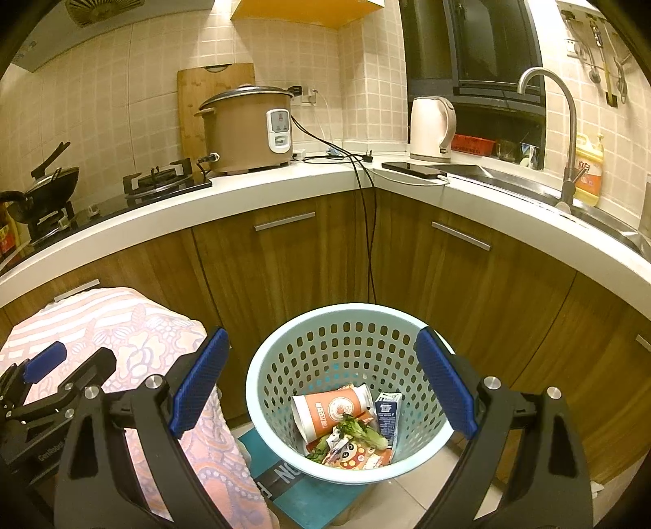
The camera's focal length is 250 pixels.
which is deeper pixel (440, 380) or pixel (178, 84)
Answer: pixel (178, 84)
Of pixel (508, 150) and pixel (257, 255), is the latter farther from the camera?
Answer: no
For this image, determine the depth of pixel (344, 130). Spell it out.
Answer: one hundred nine centimetres
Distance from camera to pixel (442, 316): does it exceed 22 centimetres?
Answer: yes
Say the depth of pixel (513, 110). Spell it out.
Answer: sixty-one centimetres
